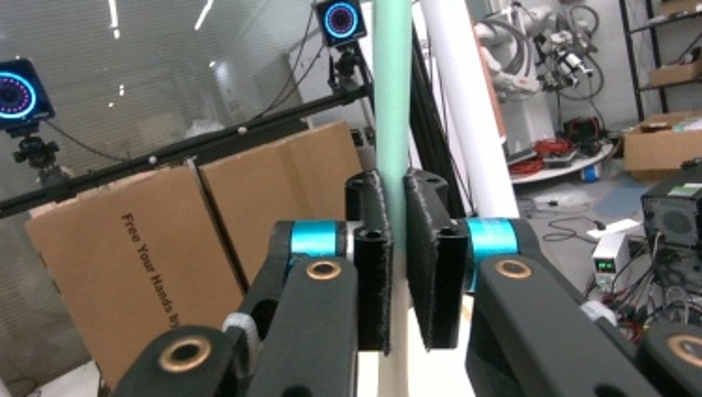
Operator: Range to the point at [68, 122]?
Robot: 2284 mm.
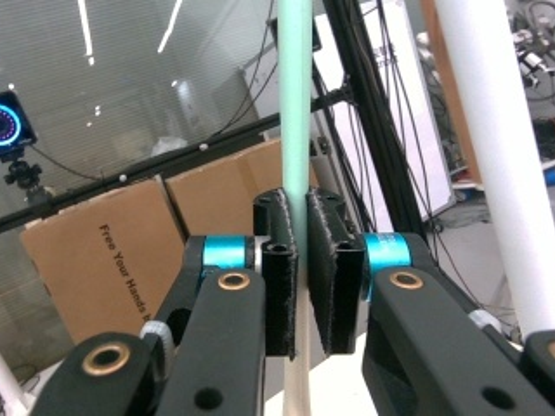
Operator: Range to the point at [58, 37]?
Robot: 2307 mm.
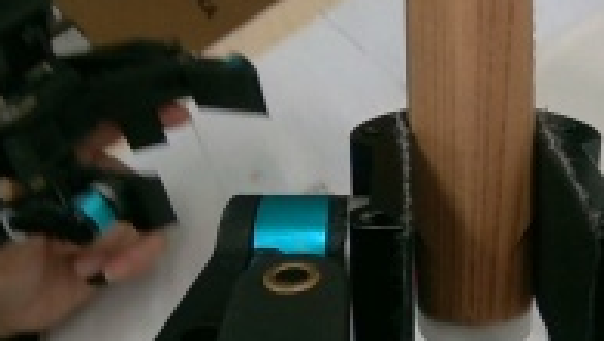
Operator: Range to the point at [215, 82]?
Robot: 310 mm.
